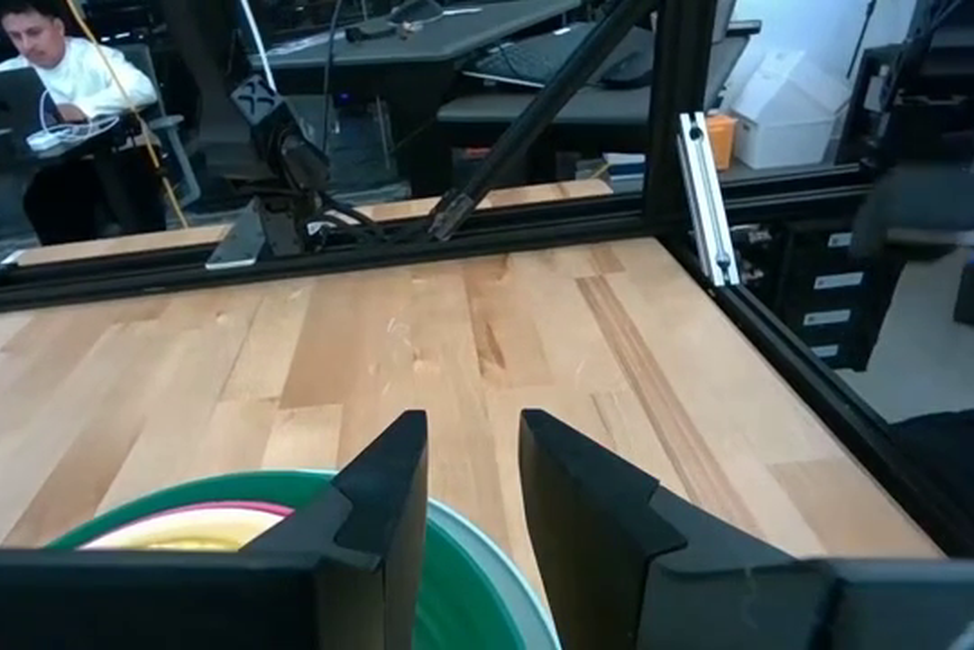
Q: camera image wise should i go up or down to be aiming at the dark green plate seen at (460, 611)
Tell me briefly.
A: Needs to go down.
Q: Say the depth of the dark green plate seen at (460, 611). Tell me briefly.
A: About 0.230 m.
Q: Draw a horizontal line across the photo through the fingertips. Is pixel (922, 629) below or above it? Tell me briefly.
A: Pixel (922, 629) appears below the fingertips in the photo.
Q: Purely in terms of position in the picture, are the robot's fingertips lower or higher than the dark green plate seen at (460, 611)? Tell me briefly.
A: The robot's fingertips are higher in the picture.
